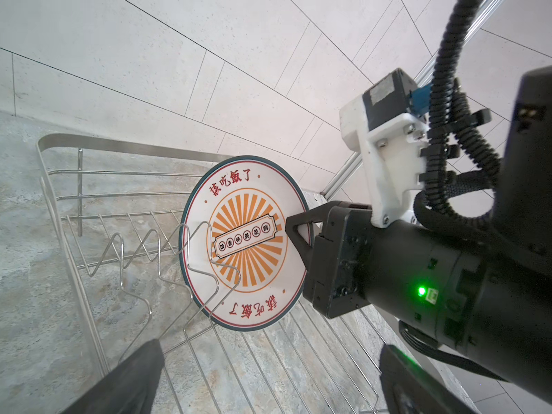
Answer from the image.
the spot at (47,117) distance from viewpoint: 38 centimetres
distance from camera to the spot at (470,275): 11 centimetres
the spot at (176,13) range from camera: 37 centimetres
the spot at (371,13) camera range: 51 centimetres
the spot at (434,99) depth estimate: 12 centimetres
